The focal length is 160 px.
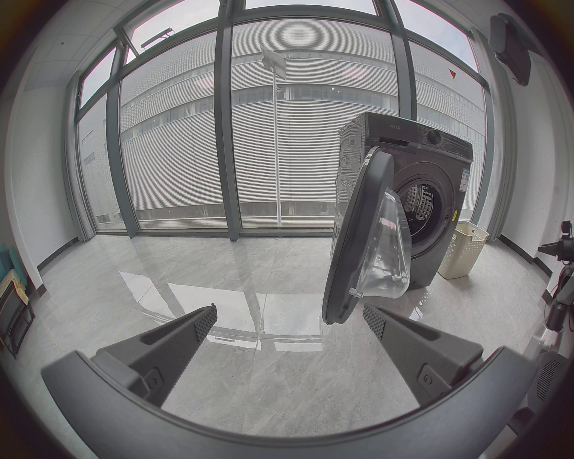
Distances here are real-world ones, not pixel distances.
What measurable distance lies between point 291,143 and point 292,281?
40.34 inches

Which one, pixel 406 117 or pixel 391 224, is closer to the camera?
pixel 391 224

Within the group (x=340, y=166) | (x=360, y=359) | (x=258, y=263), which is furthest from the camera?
(x=258, y=263)

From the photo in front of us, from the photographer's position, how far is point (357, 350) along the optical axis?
50.0cm

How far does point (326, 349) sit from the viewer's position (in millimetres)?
521

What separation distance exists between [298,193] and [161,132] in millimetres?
1465

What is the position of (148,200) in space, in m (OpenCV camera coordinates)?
(-1.564, -0.322, 1.407)

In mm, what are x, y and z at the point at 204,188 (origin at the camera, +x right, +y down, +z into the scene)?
(-764, -380, 1330)

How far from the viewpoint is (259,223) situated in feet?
4.810

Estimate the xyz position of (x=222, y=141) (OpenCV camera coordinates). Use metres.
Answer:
(-0.471, -0.651, 1.018)

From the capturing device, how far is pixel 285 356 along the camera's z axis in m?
0.506

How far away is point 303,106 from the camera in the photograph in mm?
1015

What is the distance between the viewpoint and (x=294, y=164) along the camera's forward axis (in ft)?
4.009

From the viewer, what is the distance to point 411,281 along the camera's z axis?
696 mm

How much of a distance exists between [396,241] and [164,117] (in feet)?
6.208

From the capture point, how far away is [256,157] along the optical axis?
1.211 metres

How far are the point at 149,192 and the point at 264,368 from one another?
1.936m

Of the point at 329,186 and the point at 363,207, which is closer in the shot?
the point at 363,207

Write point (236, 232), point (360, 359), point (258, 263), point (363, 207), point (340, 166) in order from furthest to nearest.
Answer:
point (236, 232)
point (258, 263)
point (340, 166)
point (360, 359)
point (363, 207)

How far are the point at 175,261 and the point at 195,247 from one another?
0.226 meters

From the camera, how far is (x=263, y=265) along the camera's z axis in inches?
41.18

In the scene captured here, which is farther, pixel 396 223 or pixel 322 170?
pixel 322 170

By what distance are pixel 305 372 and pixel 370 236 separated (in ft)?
1.849
